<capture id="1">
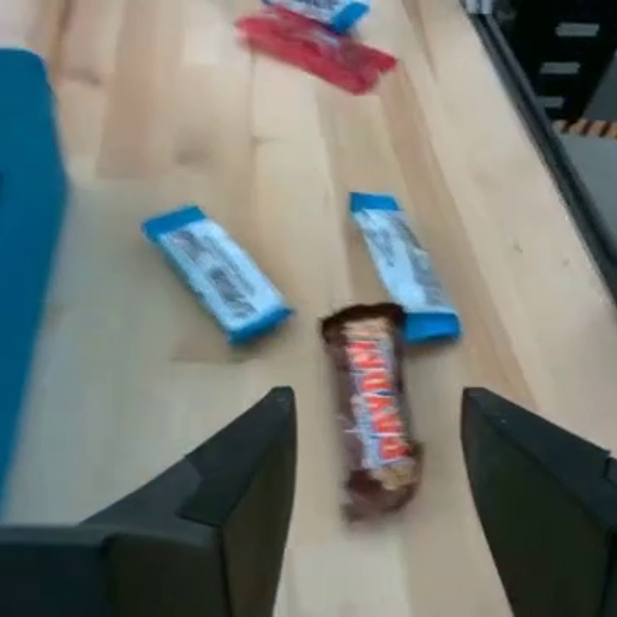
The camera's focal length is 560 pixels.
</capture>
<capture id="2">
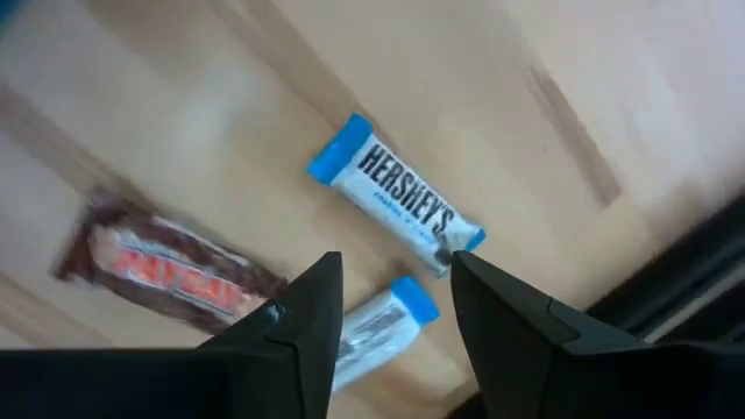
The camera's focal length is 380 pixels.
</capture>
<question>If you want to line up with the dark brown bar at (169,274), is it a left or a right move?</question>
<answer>Left.</answer>
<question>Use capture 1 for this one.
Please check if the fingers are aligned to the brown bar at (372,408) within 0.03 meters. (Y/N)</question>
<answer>N</answer>
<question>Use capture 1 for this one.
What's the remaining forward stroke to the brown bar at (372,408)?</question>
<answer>Roughly 0.095 meters.</answer>
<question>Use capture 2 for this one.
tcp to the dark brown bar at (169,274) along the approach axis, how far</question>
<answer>0.052 meters more.</answer>
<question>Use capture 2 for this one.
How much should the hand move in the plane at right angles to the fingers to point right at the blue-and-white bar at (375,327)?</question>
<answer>Move the gripper 0.009 meters left and 0.069 meters down.</answer>
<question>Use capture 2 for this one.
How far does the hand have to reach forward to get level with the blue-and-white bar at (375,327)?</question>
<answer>0.064 meters ahead.</answer>
